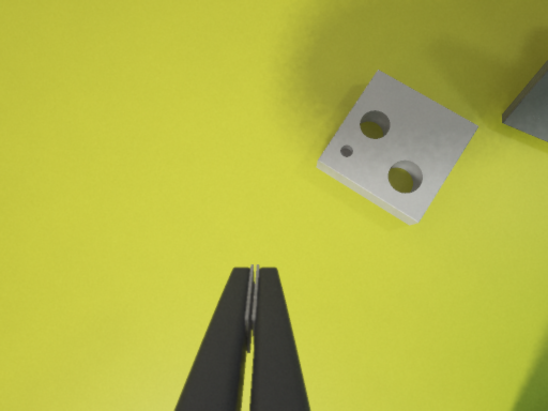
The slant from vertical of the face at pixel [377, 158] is 90 deg.
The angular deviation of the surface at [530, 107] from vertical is 35 deg.
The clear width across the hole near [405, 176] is 0.02 m.
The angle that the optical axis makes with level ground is 81 deg.
